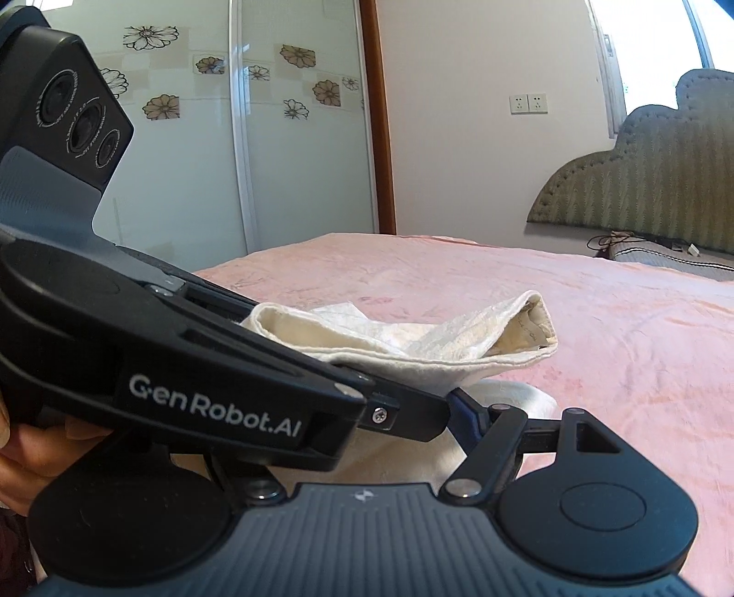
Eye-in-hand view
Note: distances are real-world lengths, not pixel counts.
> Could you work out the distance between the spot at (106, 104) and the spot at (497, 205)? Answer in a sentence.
distance from the spot at (106, 104) to the spot at (497, 205) is roughly 158 centimeters
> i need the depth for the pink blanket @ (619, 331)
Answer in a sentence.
In this image, the depth of the pink blanket @ (619, 331) is roughly 32 centimeters.
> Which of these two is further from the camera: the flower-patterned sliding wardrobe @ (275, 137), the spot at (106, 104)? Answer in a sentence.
In terms of distance to the camera, between the flower-patterned sliding wardrobe @ (275, 137) and the spot at (106, 104) the larger belongs to the flower-patterned sliding wardrobe @ (275, 137).
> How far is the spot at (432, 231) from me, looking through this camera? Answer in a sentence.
The camera is separated from the spot at (432, 231) by 170 centimeters.
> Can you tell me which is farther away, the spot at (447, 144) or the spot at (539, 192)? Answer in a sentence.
In terms of distance to the camera, between the spot at (447, 144) and the spot at (539, 192) the larger belongs to the spot at (447, 144).
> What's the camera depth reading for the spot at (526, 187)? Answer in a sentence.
The estimated depth of the spot at (526, 187) from the camera is 131 centimeters.
